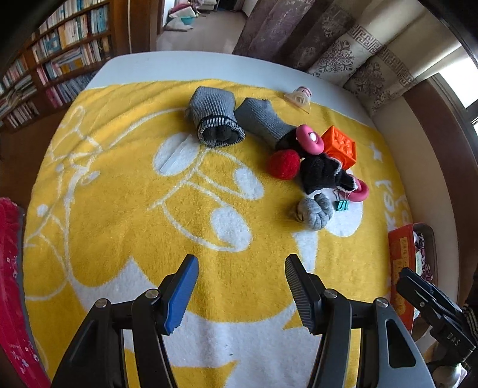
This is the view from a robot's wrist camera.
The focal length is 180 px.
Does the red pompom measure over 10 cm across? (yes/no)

no

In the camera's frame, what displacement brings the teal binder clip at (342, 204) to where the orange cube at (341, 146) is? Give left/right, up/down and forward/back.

0.4 cm to the left, 8.8 cm up, 1.4 cm back

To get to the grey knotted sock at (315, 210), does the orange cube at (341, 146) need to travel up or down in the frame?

down

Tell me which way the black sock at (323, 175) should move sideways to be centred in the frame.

left

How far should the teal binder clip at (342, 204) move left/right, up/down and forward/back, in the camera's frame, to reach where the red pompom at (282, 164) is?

10.5 cm to the left, 4.7 cm up, 3.8 cm back

